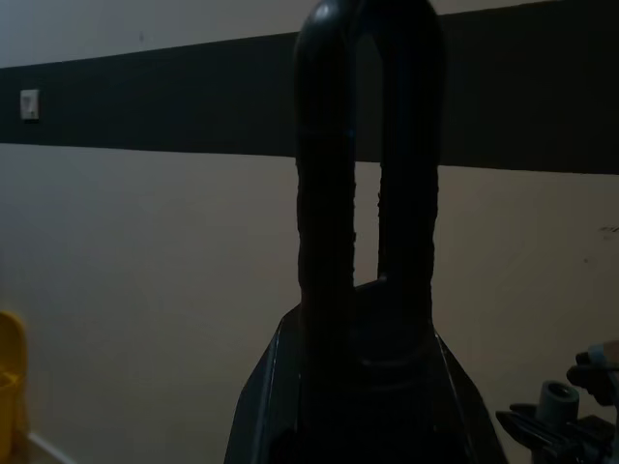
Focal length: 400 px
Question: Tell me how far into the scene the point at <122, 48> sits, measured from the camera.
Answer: Around 0.838 m.

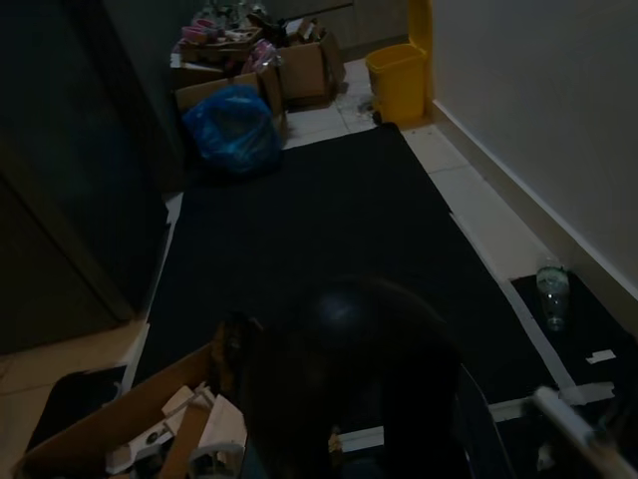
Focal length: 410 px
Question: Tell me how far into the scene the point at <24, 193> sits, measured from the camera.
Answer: Around 0.819 m.

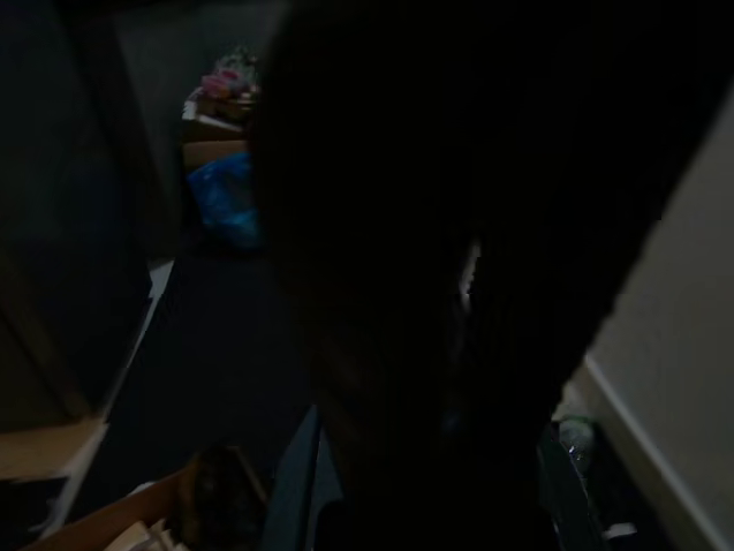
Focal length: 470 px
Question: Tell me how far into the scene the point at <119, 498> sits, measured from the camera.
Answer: Around 0.885 m.

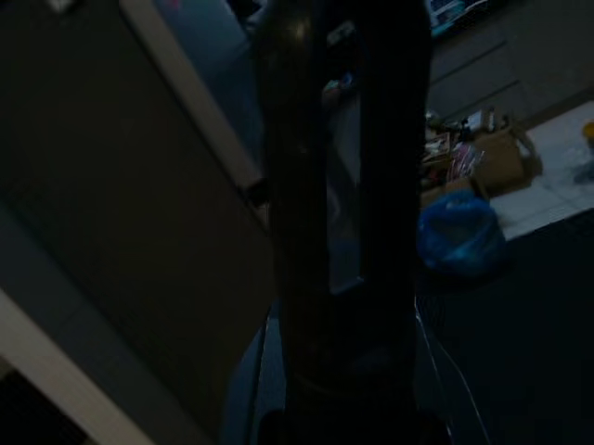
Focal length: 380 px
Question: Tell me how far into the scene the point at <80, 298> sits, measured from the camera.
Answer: Around 0.835 m.

